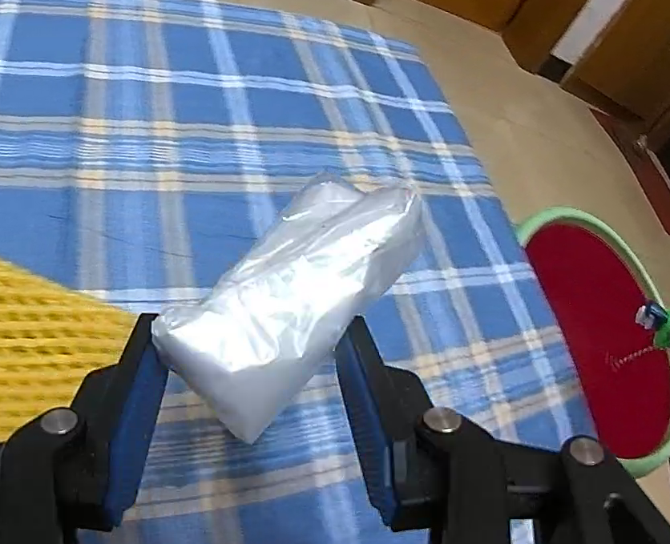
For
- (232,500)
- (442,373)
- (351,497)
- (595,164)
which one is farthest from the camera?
(595,164)

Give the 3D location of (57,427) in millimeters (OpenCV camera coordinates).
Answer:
(-44, 27, 69)

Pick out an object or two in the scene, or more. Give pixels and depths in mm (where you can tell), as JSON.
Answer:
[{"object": "yellow foam net", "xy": [8, 345]}, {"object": "clear plastic bag", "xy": [304, 289]}, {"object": "bin", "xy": [605, 353], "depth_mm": 476}]

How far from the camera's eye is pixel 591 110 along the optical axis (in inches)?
85.51

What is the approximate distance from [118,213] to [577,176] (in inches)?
71.82

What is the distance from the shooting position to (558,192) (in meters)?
1.55

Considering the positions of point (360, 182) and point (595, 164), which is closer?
point (360, 182)

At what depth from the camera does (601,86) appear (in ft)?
7.05

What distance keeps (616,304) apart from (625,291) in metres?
0.02

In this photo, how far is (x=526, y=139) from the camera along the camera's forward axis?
1645 millimetres

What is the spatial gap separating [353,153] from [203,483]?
0.21 m

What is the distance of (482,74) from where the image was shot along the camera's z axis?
1.78 m

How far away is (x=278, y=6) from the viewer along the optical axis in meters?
1.42

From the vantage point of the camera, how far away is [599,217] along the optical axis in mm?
1611

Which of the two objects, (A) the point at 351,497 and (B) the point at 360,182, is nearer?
(A) the point at 351,497

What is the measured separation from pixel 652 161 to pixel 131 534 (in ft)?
9.53

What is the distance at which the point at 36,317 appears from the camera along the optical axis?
159 millimetres

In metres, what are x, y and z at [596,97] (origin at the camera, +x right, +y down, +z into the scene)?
(1.405, -0.840, 2.204)
